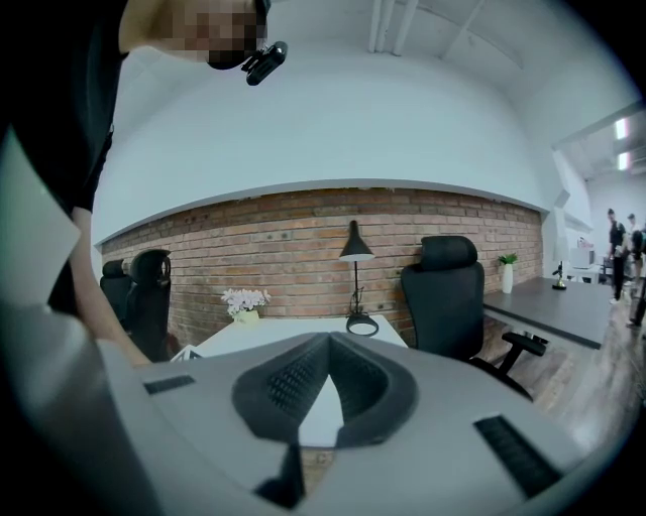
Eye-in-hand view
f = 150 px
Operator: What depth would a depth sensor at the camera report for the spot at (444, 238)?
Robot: 69.9 cm
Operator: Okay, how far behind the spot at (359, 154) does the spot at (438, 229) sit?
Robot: 13.8 cm
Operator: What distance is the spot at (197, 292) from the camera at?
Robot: 82.1 cm
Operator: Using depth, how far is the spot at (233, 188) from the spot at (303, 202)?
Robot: 37.5 cm
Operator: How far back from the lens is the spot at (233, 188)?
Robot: 66.9 cm
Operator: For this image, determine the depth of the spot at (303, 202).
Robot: 80.6 cm
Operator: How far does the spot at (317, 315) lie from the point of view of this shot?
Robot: 80.8 cm
